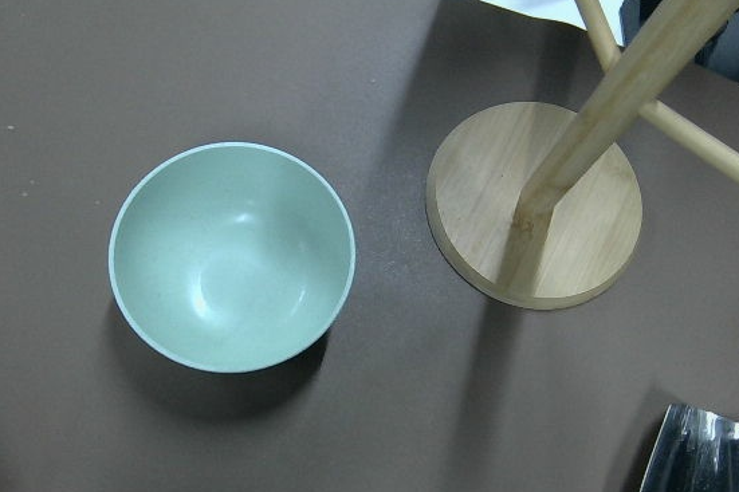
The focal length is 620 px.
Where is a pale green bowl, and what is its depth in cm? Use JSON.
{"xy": [232, 248], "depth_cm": 39.1}
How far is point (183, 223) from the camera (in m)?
0.376
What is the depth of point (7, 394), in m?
0.365
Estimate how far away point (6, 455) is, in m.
0.356
